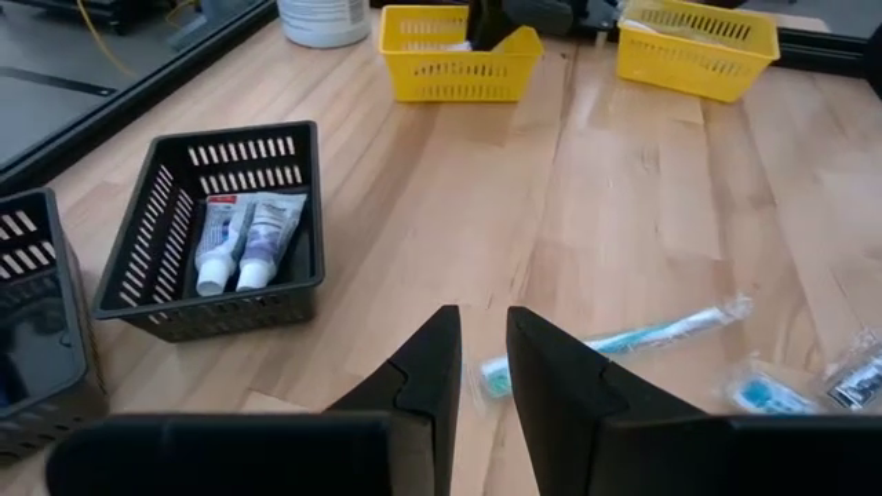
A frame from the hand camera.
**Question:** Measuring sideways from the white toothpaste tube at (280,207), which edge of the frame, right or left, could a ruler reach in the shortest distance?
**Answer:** left

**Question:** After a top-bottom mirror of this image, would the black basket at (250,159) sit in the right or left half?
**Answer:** left

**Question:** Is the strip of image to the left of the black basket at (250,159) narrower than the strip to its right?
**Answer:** yes

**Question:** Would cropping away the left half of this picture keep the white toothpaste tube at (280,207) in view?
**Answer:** no

